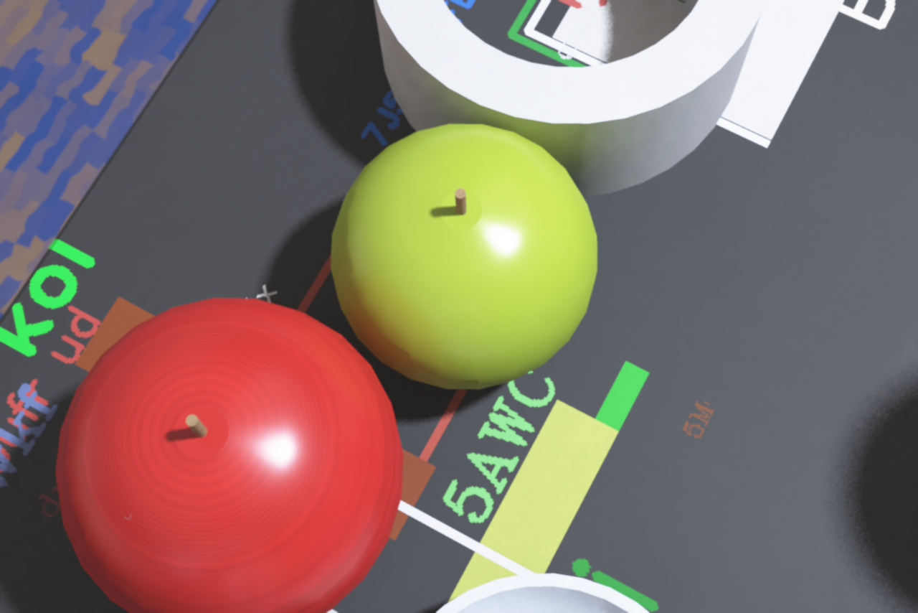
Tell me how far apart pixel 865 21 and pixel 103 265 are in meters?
0.23

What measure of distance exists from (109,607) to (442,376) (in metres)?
0.11

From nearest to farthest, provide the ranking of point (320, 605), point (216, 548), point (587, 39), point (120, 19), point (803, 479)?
point (216, 548) → point (320, 605) → point (803, 479) → point (587, 39) → point (120, 19)

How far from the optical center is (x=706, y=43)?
35.6 centimetres

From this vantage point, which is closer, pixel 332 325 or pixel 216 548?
pixel 216 548

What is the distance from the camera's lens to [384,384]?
379 mm

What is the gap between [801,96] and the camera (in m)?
0.40

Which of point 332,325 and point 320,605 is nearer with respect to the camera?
point 320,605

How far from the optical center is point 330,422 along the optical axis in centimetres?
30.7

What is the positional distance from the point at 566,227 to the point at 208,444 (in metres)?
0.10

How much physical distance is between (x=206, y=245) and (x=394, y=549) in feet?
0.33

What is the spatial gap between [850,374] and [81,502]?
0.667 feet

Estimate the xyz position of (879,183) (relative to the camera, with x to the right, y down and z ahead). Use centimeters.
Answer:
(11.9, -3.5, 39.4)

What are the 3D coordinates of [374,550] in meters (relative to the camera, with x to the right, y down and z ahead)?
(-0.020, 0.057, 0.323)

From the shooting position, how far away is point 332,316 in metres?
0.39

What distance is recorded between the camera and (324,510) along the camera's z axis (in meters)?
0.30

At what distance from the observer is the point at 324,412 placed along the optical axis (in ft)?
1.01

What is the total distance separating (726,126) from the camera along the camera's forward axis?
0.40 meters

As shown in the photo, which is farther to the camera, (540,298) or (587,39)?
(587,39)

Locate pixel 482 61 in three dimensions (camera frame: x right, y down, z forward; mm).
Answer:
(6, -63, 356)

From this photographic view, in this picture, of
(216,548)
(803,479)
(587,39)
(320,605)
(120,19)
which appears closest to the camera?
(216,548)

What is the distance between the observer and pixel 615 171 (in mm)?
381

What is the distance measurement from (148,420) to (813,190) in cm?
20.0
